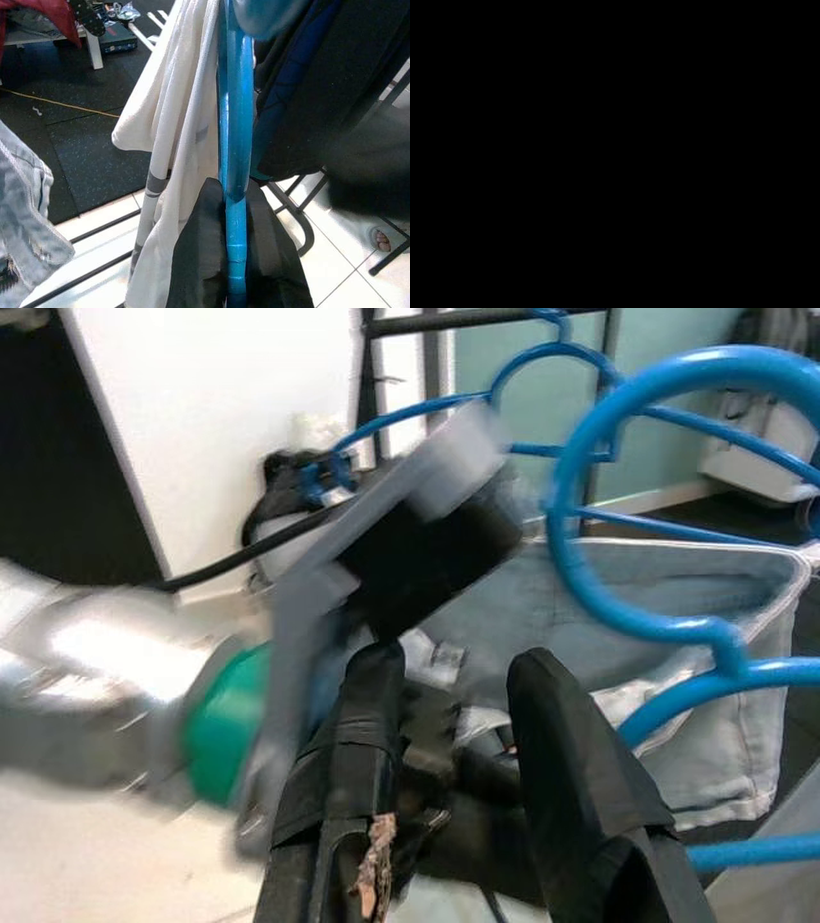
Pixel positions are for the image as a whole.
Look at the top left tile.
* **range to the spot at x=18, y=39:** 40.1 in
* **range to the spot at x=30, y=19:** 37.8 in
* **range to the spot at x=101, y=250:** 28.9 in
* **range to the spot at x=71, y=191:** 32.4 in
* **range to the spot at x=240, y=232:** 2.6 in
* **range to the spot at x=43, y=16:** 37.1 in
